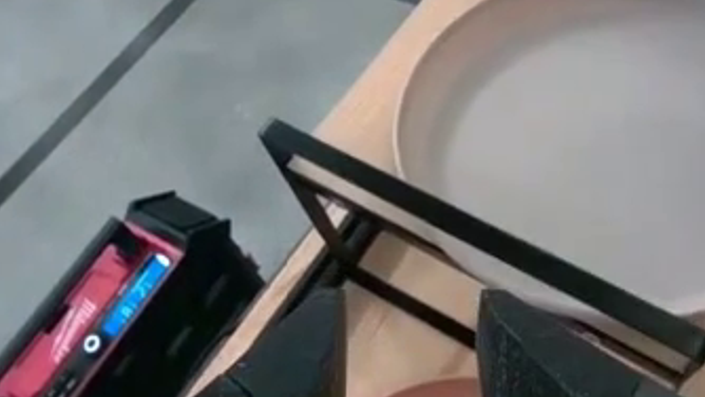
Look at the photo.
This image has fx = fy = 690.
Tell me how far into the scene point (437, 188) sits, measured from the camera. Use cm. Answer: Approximately 31.5 centimeters.
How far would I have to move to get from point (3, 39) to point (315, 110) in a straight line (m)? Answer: My estimate is 1.127 meters.
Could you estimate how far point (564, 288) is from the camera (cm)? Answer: Its depth is about 24.7 centimeters.
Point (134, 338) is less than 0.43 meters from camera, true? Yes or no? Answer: No.
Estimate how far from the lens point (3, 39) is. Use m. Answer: 2.132 meters, roughly.
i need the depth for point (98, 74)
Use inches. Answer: I'd say 76.6 inches.
